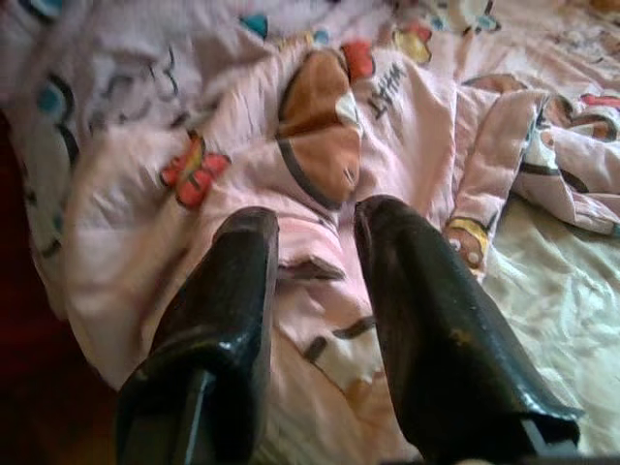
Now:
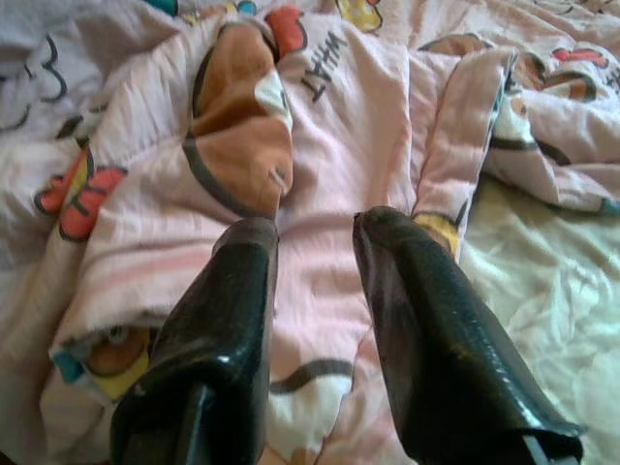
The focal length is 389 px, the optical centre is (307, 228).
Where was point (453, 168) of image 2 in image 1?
[488, 184]
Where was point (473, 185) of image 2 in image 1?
[503, 199]
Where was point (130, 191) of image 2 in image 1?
[236, 173]
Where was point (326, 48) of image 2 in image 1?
[390, 77]
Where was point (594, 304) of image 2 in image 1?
[599, 309]
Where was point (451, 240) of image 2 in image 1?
[482, 242]
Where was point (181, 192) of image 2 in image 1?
[275, 178]
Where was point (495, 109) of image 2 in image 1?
[527, 140]
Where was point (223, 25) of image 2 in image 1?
[309, 52]
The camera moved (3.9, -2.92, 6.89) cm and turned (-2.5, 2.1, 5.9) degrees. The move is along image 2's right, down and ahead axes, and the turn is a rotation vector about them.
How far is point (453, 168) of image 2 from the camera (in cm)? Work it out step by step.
In image 1: (488, 184)
Lens distortion: small
Without the rotation = (488, 184) rotated by (2.5, -2.1, -5.9) degrees = (466, 150)
Disparity in y = 150 - 168 = -18 px
Pixels from centre = 150 - 228 = -78 px
Depth = (focal length × move down - pixels from centre × move ahead) / disparity = (389 × (-2.92) - (-78) × 6.89) / (-18) = (-1135.88 - (-537.42)) / (-18) = -598.46 / (-18) = 33.2 cm
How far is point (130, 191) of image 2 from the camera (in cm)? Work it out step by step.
In image 1: (236, 173)
Lens distortion: small
Without the rotation = (236, 173) rotated by (2.5, -2.1, -5.9) degrees = (214, 164)
Disparity in x = 214 - 130 = 84 px
Pixels from centre = 214 - 307 = -93 px
Depth = (focal length × move right - pixels from centre × move ahead) / disparity = (389 × 3.9 - (-93) × 6.89) / 84 = (1517.1 - (-640.77)) / 84 = 2157.87 / 84 = 25.7 cm
